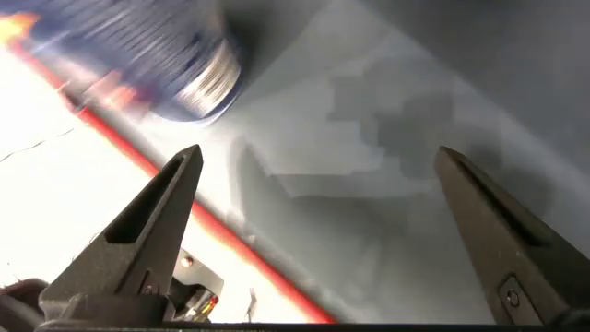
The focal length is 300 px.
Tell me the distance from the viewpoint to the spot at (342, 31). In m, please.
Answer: 0.185 metres.
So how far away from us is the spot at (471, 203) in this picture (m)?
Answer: It's about 0.104 metres away.
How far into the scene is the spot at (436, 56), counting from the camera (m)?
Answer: I'd estimate 0.183 metres.
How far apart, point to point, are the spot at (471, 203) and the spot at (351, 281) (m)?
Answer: I'd say 0.090 metres.
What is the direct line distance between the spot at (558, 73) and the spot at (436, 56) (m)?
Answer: Roughly 0.071 metres.
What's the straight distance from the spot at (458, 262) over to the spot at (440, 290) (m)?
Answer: Best guess: 0.019 metres.
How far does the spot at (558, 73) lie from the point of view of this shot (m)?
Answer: That's 0.181 metres.
